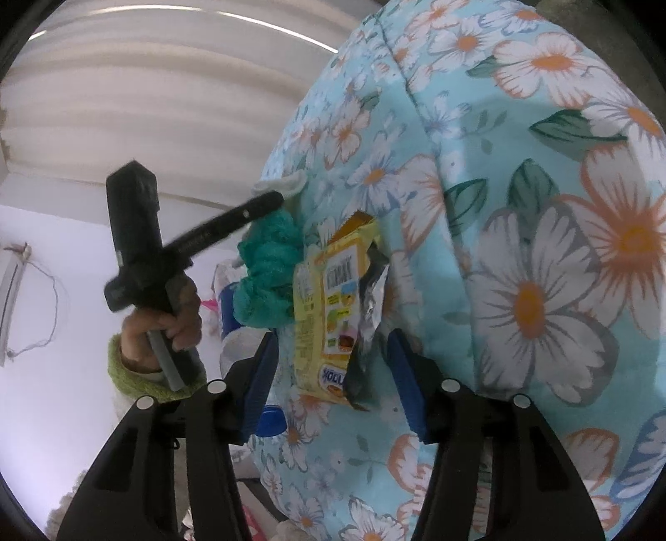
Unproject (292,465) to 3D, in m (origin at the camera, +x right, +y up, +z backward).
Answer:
(-0.034, -0.171, -0.182)

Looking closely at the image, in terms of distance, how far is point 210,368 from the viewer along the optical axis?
4.867ft

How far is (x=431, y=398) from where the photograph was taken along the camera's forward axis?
73mm

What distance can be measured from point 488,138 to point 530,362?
9.7cm

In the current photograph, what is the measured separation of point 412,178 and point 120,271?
212 millimetres

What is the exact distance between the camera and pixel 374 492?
101mm

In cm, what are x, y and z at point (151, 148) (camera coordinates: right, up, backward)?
(-92.6, 65.4, -96.8)

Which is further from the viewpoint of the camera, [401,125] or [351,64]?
[351,64]

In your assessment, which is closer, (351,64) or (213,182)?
(351,64)

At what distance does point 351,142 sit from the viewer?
0.625 ft

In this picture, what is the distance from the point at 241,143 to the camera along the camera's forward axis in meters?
1.097

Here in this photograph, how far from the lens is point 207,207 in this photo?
1354 mm

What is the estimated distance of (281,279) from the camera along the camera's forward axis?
21.3 centimetres

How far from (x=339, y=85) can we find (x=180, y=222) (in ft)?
4.312

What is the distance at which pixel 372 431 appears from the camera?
0.116 metres

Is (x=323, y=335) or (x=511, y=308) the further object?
(x=323, y=335)

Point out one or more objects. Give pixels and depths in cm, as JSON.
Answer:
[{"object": "teal wad", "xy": [267, 275], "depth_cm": 21.3}, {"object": "blue bottle cap", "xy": [271, 420], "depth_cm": 18.2}, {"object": "white tissue", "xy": [283, 183], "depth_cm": 28.1}, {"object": "yellow snack wrapper", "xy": [329, 308], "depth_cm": 13.7}]

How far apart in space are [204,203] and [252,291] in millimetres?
1414
